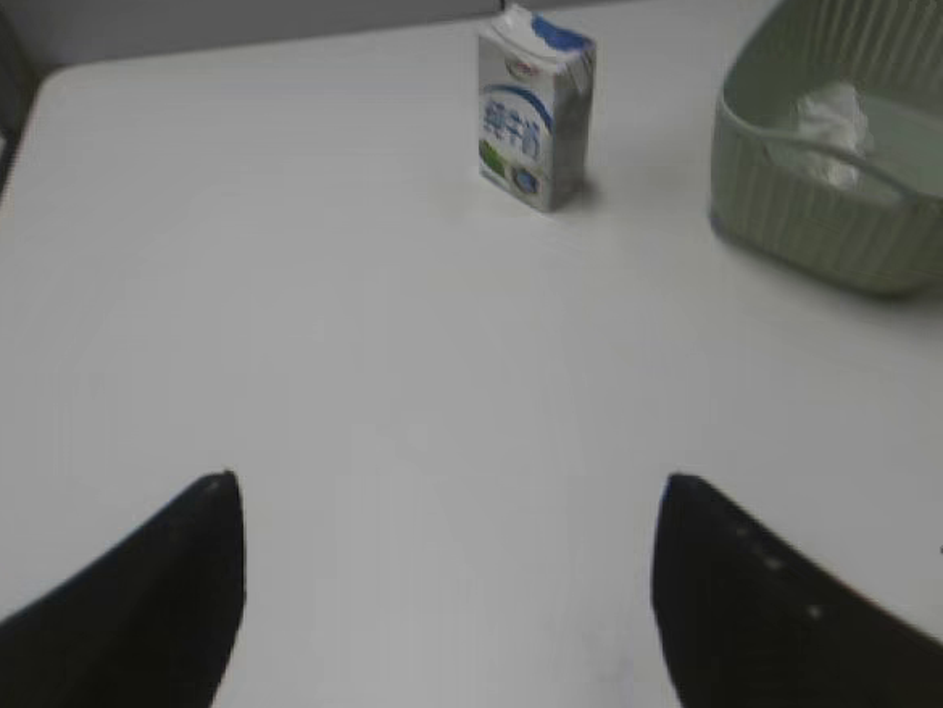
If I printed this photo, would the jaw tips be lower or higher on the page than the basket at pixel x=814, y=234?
In the photo, the jaw tips appear lower than the basket at pixel x=814, y=234.
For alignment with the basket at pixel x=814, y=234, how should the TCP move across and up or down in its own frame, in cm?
You'd move 20.9 cm right and 4.1 cm down.
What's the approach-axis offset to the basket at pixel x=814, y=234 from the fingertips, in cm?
Still 32.8 cm.
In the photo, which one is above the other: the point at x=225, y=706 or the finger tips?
In the photo, the finger tips are above the point at x=225, y=706.
